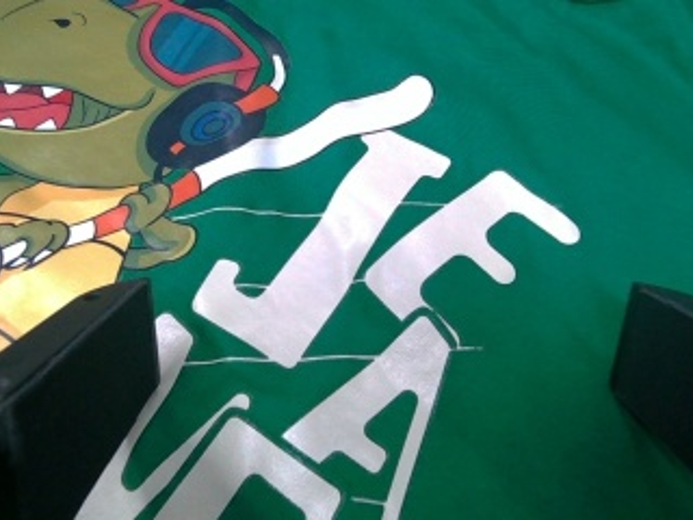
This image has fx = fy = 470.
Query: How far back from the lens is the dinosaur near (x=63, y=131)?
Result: 4.9 inches.
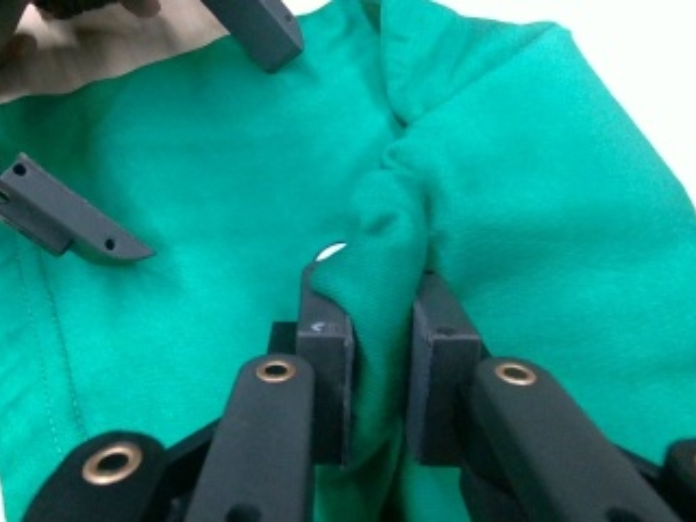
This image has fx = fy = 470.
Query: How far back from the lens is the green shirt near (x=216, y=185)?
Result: 6.2 inches.
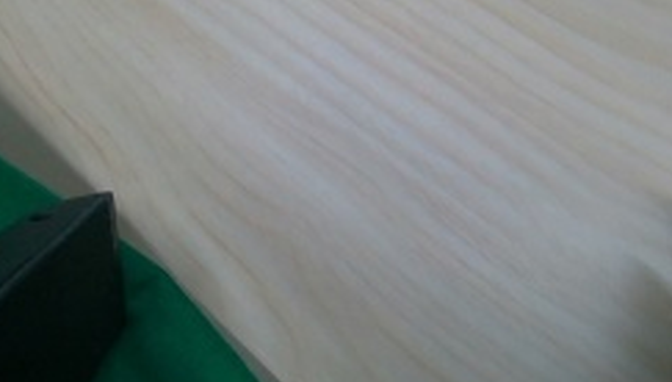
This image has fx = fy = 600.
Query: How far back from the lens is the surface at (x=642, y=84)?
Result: 4.6 inches.
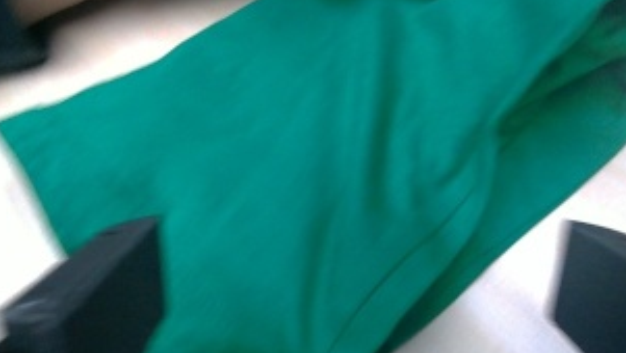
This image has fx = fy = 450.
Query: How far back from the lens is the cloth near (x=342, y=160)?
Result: 6.9 inches.
